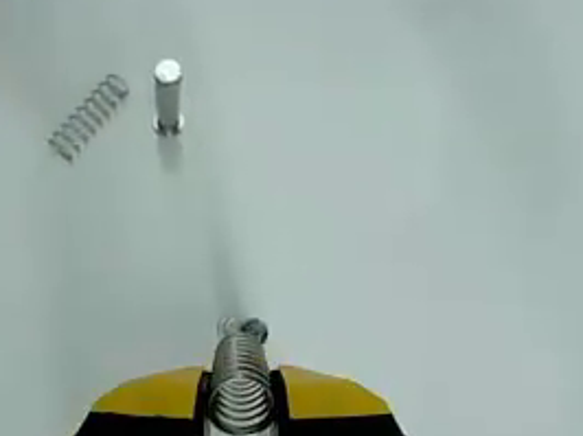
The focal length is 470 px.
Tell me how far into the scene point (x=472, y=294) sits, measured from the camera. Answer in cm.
26.2 cm.

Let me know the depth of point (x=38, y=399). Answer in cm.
19.3 cm.

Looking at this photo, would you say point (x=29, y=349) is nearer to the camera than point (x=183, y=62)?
Yes.

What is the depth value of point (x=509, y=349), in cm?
26.1 cm.

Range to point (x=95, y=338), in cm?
20.8 cm.

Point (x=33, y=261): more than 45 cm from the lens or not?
No.

